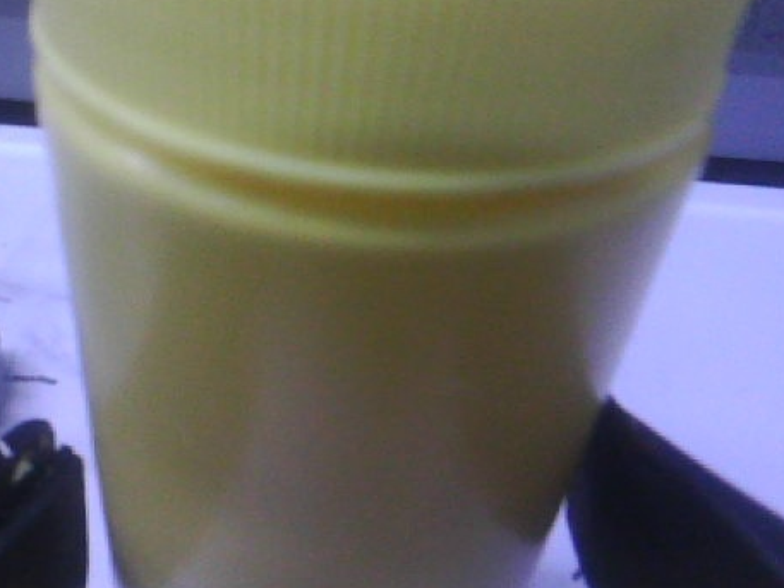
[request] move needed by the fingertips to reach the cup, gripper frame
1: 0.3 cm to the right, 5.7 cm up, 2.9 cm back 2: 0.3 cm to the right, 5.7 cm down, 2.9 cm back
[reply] 1
